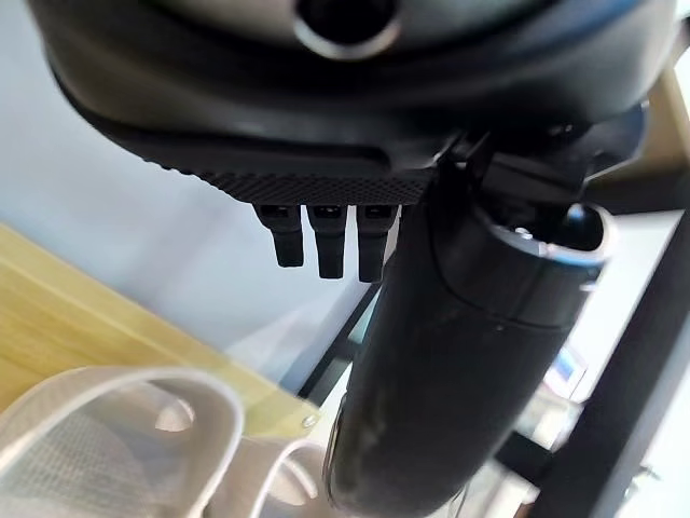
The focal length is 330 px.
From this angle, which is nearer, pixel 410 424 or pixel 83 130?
pixel 410 424

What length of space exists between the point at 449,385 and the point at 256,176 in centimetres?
6.3

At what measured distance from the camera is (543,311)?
0.062m

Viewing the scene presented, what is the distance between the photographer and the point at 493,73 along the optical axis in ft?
0.155

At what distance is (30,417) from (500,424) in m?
0.163

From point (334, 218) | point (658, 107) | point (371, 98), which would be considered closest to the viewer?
point (371, 98)

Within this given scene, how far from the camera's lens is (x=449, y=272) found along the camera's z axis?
0.204ft

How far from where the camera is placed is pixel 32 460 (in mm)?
134

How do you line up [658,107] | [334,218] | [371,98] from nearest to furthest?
[371,98] → [334,218] → [658,107]

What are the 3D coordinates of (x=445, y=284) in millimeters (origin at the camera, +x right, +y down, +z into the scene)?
(16, 3, 63)

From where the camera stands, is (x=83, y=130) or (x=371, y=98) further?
(x=83, y=130)

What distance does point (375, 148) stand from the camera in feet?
0.188

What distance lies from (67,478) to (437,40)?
244mm

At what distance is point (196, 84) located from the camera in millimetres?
50

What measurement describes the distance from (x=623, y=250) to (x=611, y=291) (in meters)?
0.026

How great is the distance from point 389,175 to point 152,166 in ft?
0.810

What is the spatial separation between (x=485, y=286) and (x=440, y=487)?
0.186 feet

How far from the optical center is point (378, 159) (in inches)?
2.30

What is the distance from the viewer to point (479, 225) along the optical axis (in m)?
0.058

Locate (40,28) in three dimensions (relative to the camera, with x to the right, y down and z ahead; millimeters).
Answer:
(-46, -35, 45)

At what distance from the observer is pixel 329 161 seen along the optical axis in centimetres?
6.0

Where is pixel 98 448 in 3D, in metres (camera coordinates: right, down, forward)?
(-0.144, 0.097, 0.176)

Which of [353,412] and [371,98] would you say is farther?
[353,412]
